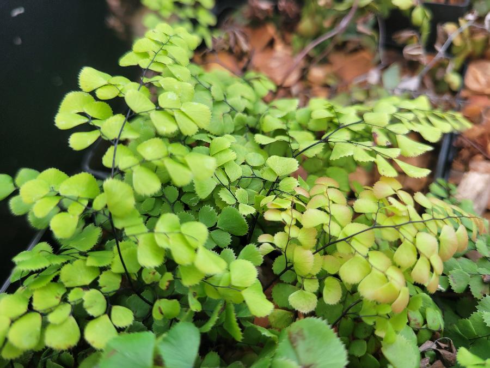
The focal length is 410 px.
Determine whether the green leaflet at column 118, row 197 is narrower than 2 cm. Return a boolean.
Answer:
True
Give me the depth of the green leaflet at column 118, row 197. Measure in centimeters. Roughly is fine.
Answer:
Roughly 15 cm
